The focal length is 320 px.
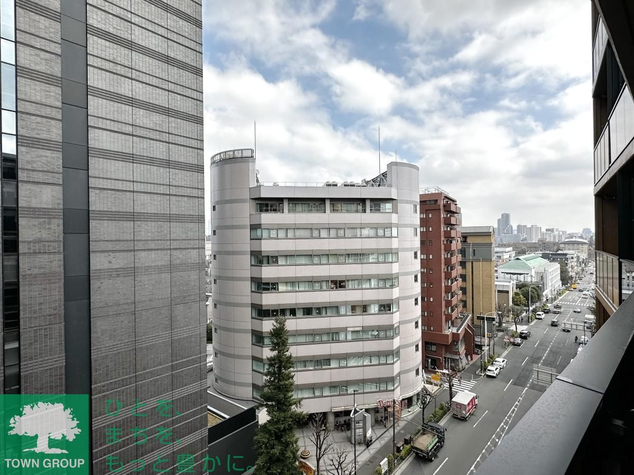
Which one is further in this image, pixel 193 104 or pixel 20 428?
pixel 193 104

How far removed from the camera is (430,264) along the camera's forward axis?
29.2 metres

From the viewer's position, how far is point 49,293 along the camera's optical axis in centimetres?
813

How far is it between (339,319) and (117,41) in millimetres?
17324

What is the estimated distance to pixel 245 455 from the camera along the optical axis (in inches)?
557

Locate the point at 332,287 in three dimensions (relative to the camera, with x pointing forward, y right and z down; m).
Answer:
(20.69, 1.01, 3.27)

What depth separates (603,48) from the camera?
24.2 feet

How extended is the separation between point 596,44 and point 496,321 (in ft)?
132

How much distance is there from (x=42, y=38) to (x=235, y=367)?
18754mm

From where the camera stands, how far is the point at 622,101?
5.23 m

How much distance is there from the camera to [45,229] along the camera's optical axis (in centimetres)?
809

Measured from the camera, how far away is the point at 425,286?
29094 millimetres

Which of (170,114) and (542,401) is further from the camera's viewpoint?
(170,114)

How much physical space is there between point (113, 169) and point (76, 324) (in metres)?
4.51

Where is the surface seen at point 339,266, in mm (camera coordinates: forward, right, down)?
(20812, 1501, 1915)

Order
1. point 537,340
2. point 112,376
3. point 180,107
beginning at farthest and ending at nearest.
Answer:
point 537,340 > point 180,107 > point 112,376

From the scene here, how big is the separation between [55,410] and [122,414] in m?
1.73

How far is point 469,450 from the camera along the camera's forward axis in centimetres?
1836

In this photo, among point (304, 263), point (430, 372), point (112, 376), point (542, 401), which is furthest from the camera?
point (430, 372)

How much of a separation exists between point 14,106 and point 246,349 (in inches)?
665

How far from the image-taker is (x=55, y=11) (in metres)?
8.34

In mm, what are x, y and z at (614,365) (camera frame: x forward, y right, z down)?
(1666, 1553, 670)

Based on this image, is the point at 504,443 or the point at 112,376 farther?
the point at 112,376
